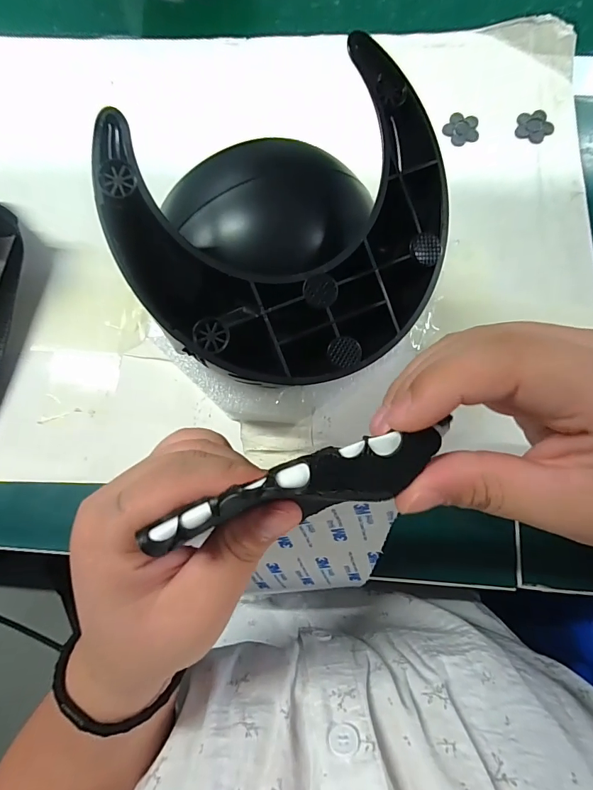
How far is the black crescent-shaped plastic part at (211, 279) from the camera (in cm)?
14.0
